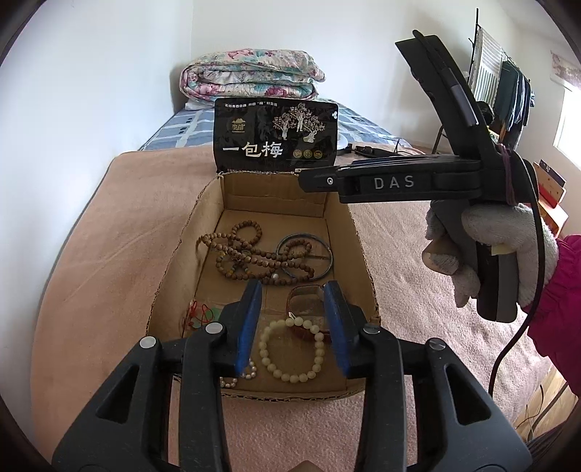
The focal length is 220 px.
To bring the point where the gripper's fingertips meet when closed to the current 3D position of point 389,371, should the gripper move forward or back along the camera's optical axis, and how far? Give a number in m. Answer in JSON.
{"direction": "back", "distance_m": 0.077}

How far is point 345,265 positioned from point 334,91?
168.3cm

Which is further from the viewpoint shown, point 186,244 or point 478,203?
point 186,244

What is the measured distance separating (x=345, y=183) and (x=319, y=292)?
0.145 metres

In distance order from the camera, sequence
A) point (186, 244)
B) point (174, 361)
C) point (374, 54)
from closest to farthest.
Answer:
point (174, 361) < point (186, 244) < point (374, 54)

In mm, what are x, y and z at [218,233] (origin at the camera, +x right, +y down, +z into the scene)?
(-89, 5, 261)

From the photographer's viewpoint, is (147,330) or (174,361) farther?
(147,330)

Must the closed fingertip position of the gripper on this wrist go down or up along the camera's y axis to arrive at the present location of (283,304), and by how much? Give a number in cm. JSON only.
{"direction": "down", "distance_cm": 4.3}

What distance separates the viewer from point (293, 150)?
0.407 metres

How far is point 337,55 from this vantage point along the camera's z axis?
4.170 feet

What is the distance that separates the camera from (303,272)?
256 mm

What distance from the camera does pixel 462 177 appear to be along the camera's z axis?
0.273 ft

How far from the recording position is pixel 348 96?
4.987 ft

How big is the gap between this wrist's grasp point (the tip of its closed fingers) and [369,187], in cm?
7.3

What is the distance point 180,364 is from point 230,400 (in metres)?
0.132

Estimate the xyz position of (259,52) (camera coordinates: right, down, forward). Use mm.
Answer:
(-155, -865, 838)

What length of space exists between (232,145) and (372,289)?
33.8 centimetres

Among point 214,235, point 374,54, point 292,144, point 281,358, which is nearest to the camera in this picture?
point 281,358

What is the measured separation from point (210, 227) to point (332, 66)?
1.660 metres

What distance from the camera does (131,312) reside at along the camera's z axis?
0.187 m

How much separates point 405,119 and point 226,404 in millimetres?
2273

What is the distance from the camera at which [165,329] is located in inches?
5.85

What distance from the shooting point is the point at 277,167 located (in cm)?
41.4

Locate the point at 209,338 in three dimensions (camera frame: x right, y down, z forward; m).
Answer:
(-0.030, 0.040, 0.070)

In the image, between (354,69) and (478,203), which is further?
(354,69)

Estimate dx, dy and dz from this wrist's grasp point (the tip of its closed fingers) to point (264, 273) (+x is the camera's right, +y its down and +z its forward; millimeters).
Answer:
(-30, 15, 114)

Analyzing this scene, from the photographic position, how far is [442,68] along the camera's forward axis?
0.078 metres
